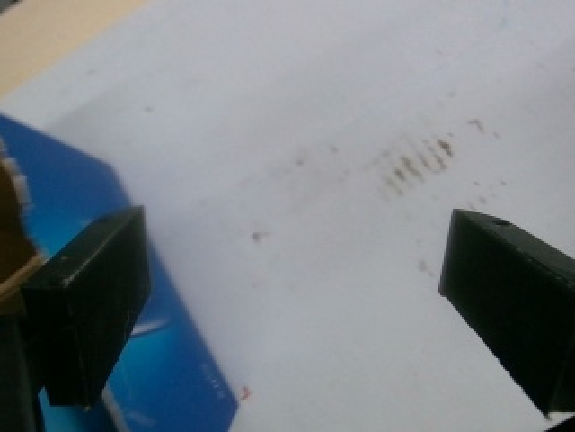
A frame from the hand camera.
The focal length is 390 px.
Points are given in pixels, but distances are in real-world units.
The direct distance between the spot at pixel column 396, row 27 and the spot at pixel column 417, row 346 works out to 27.8 cm.
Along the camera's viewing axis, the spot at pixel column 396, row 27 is 35.4 cm out.
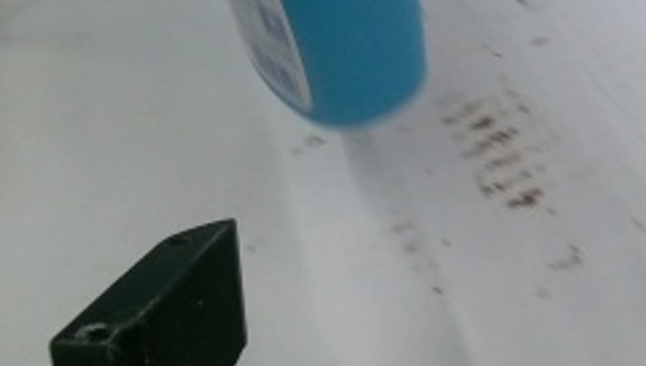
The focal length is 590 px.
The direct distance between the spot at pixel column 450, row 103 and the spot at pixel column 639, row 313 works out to 12.9 cm.
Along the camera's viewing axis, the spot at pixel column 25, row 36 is 37.3 cm out.
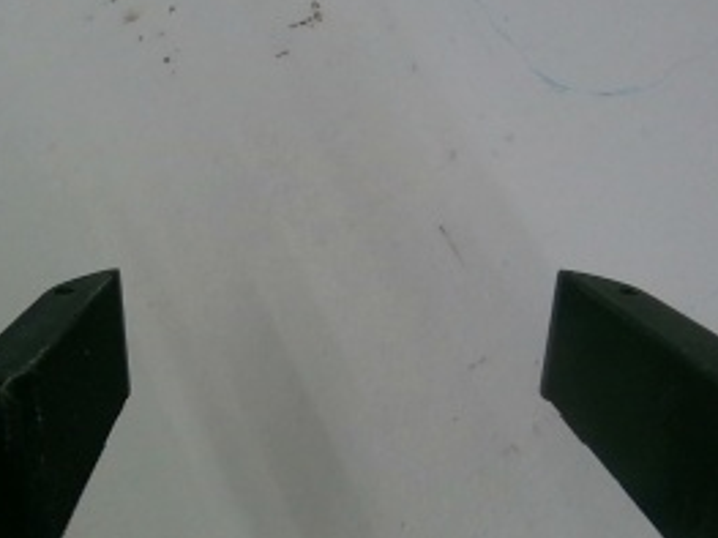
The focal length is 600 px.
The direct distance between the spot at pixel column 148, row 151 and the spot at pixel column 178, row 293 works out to 5.1 cm.
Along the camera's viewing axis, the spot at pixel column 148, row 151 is 19.5 cm out.
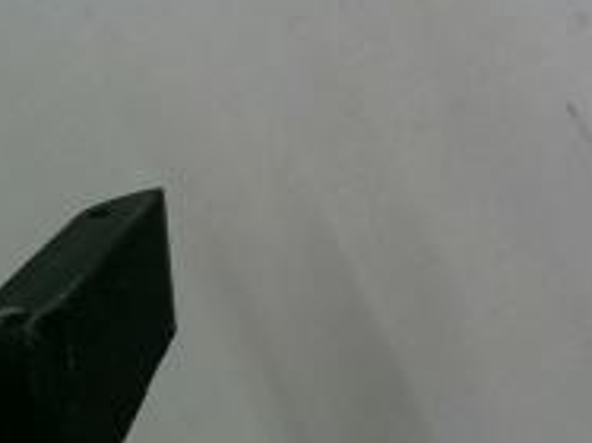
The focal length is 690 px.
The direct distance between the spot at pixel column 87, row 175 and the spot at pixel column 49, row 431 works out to 12.2 cm.
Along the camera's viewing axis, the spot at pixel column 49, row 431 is 7.0 cm out.
